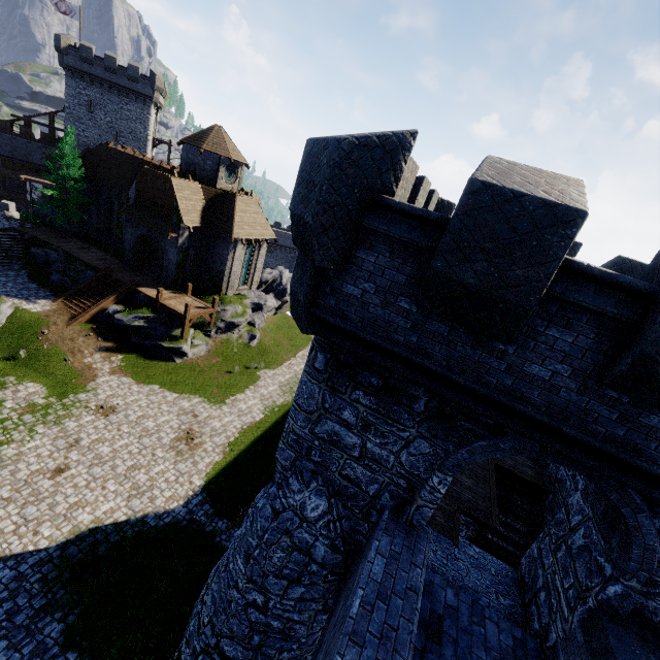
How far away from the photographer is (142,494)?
645 inches

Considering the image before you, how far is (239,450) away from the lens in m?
20.8

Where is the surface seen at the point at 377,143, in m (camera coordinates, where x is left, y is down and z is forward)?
(-0.68, -2.65, 4.70)

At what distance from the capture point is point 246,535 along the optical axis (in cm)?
777

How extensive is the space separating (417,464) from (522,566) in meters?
4.63

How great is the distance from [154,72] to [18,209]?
27769 millimetres

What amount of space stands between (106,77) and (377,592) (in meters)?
60.3

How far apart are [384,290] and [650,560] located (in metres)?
5.82

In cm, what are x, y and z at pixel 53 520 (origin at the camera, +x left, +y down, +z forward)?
(1184, 813, 1411)

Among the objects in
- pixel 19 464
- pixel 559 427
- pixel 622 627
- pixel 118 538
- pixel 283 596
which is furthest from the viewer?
pixel 19 464

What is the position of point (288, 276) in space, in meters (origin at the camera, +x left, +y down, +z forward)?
(4.82, -6.13, 38.09)

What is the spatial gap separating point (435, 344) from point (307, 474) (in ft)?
14.2

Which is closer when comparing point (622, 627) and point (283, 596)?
point (622, 627)

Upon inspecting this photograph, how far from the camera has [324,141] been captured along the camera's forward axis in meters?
4.79

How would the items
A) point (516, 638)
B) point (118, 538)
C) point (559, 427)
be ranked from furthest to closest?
point (118, 538) → point (516, 638) → point (559, 427)

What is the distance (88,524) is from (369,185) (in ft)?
59.7

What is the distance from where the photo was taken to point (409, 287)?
5.11m

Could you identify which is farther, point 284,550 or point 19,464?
point 19,464

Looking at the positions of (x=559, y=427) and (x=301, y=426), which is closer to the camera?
(x=559, y=427)

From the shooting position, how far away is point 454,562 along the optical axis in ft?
25.7

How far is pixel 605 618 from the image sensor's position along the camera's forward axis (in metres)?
5.30

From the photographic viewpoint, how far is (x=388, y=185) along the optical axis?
5.03 metres

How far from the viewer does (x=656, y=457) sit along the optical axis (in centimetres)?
438
